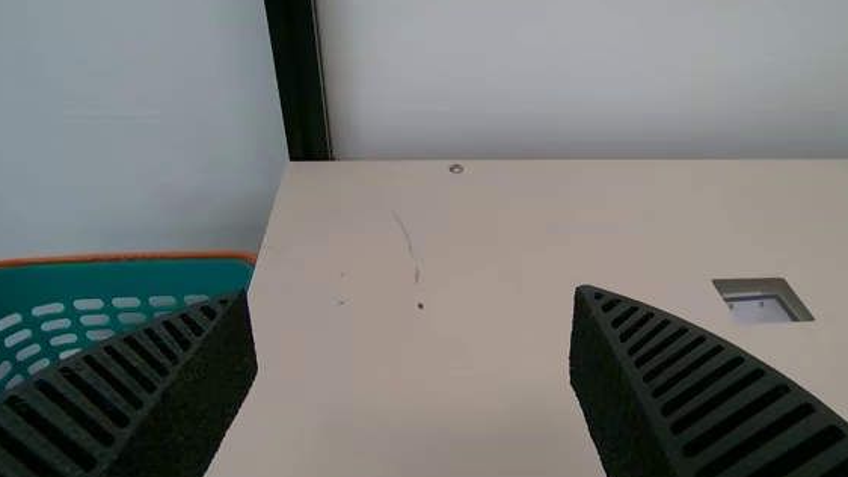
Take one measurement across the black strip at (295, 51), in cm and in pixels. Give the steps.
Physical size ≈ 4.0 cm
Edges: (274, 54), (319, 49)
Size in pixels = sqrt((319 - 274)^2 + (54 - 49)^2) = 45 px
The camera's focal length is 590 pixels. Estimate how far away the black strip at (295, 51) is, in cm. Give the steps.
Distance = focal length * physical size / size in pixels = 590 * 4.0 / 45 = 52.4 cm
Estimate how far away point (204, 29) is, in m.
0.552
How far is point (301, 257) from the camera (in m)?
0.470
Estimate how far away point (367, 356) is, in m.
0.391
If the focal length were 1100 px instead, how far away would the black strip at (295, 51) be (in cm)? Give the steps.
Distance = focal length * physical size / size in pixels = 1100 * 4.0 / 45 = 97.8 cm
